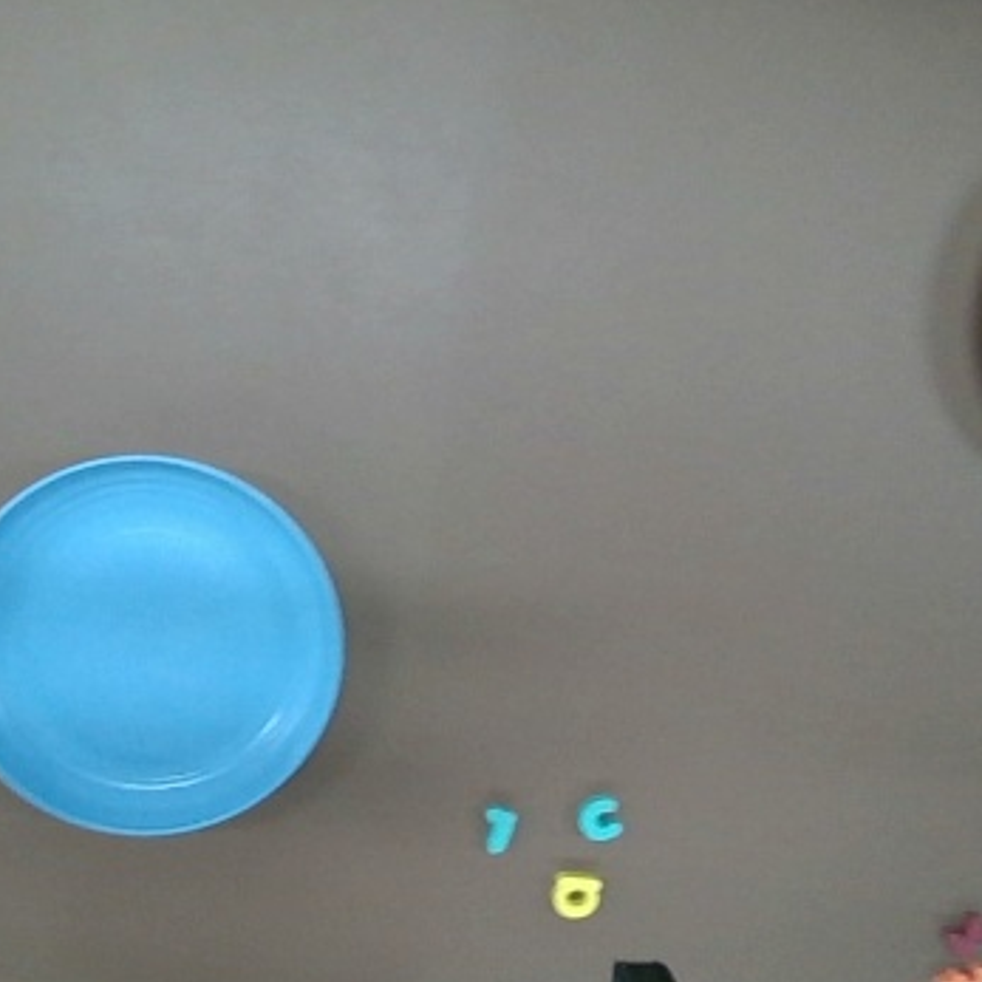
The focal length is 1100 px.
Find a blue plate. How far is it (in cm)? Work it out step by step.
Location: (140, 618)
Opposite edges: (142, 457), (142, 833)
Span in pixels = 833 - 457 = 376 px
True span ~ 19.5 cm
Depth = focal length * true span / span in pixels = 1100 * 19.5 / 376 = 57.0 cm
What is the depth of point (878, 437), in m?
0.59
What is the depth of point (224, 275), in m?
0.54
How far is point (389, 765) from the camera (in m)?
0.60
